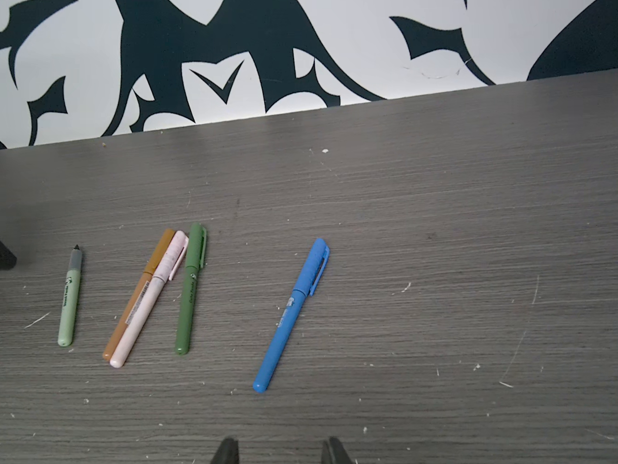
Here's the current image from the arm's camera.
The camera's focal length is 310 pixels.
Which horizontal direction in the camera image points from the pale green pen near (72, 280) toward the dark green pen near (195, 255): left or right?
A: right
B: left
A: right
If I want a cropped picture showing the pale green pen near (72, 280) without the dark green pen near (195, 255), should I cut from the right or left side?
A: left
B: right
B: right
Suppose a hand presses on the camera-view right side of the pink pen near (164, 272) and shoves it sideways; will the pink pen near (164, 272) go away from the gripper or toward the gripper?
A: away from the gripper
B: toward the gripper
A: away from the gripper
